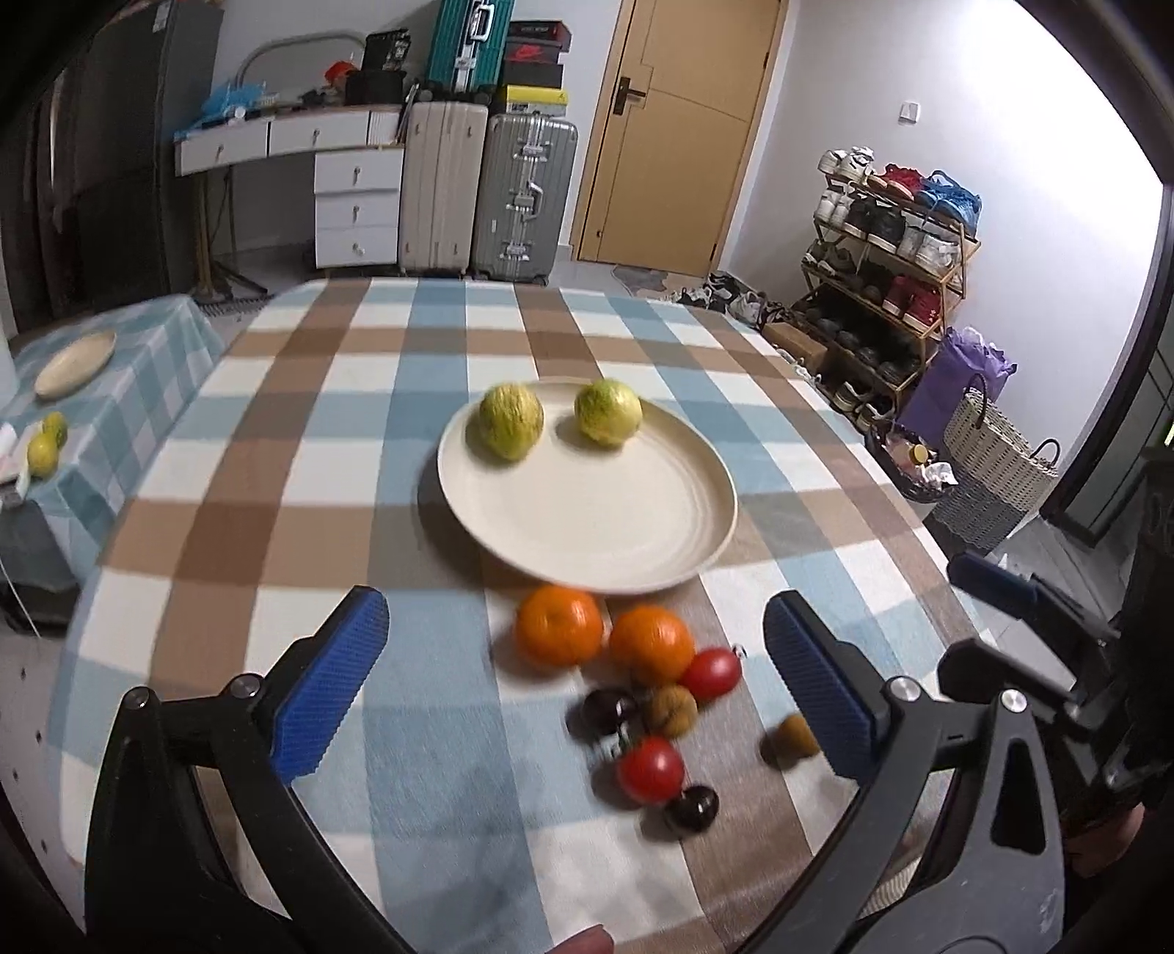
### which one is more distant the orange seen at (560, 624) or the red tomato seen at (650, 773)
orange

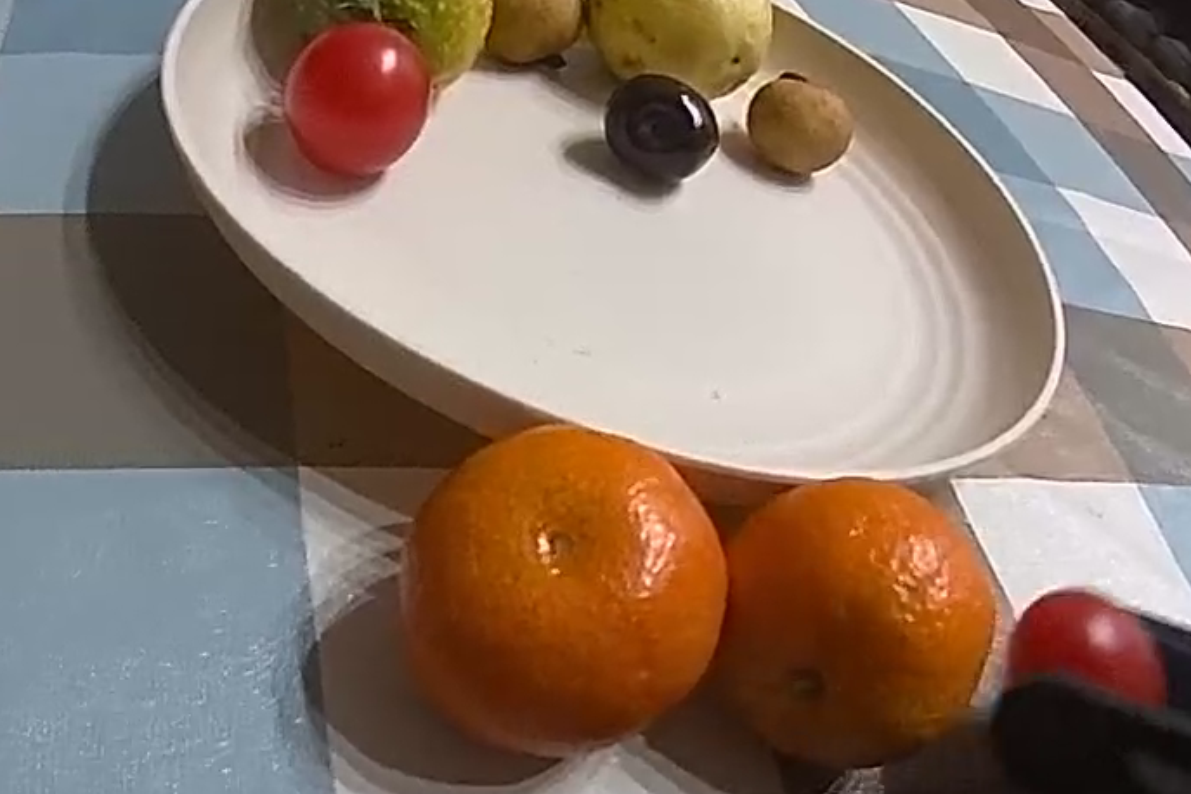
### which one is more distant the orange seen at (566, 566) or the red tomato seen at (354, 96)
red tomato

